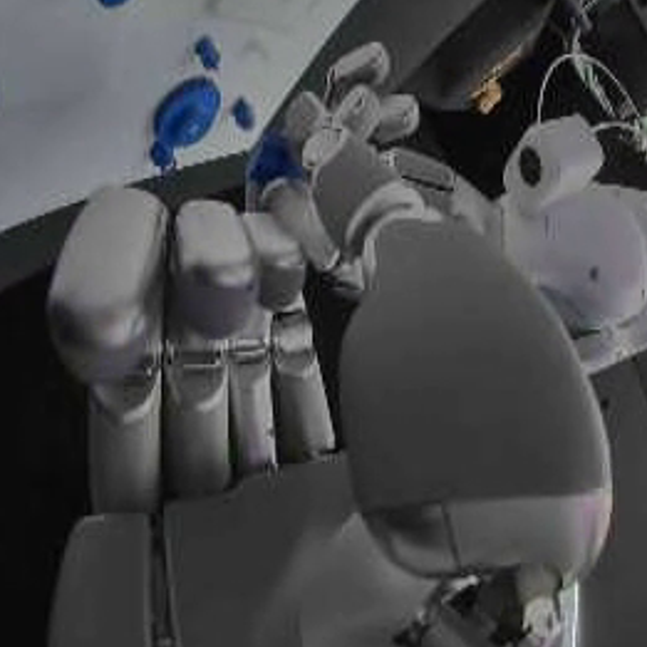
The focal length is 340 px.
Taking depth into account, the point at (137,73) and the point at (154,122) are 0.053 m apart.
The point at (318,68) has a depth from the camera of 0.329 m.
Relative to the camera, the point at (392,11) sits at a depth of 0.314 m.
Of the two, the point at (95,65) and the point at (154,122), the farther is the point at (154,122).
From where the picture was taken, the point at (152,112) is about 0.211 m away.
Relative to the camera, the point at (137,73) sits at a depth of 0.167 m.
